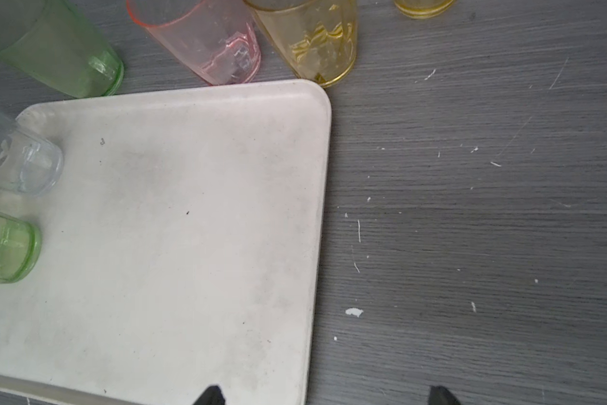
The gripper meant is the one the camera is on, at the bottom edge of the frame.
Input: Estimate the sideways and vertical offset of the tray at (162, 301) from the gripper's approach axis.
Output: 0.147 metres to the left, 0.095 metres down
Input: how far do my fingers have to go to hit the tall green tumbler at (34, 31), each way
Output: 0.258 metres to the left, 0.097 metres up, 0.248 metres forward
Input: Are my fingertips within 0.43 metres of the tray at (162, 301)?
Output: yes
